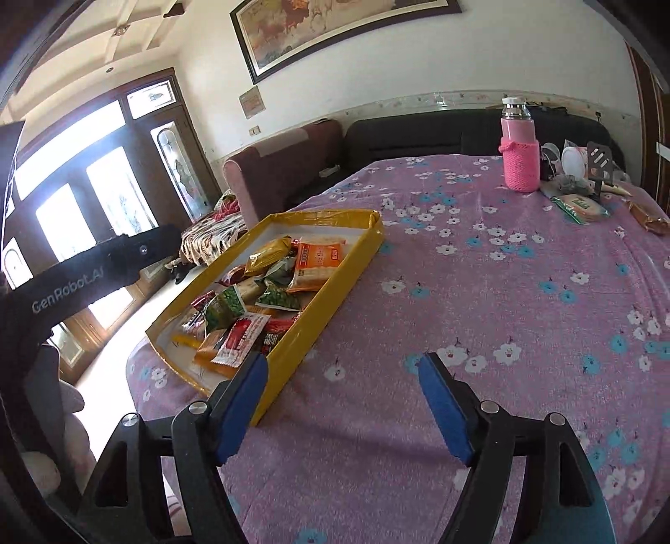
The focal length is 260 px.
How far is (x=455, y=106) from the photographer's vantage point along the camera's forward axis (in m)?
1.232

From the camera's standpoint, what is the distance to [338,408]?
0.188 m

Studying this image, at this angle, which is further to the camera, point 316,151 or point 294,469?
point 316,151

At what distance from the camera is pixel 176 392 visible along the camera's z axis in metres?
0.231

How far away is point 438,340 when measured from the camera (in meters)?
0.214

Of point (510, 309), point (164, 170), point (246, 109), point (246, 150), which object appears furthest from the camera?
point (164, 170)

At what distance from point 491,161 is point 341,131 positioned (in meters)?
1.571

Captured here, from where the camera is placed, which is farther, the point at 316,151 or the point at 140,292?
the point at 140,292

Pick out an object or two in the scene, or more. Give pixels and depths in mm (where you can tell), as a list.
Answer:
- cloth-covered desk [481,293]: 239 mm
- bottle [519,157]: 340 mm
- stray packets [579,206]

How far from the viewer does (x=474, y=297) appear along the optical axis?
9.39 inches

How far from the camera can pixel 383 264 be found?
32.4 centimetres

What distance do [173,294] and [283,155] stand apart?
73.31 inches

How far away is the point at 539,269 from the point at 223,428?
0.322 meters

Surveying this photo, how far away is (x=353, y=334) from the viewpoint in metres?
0.248

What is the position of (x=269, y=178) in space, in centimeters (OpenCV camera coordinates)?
(-42.3, -63.9, 137.0)

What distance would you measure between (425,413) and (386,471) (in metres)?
0.052

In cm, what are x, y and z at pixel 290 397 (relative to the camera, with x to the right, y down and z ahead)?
(-4.4, 9.5, 20.5)

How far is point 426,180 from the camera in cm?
53.1
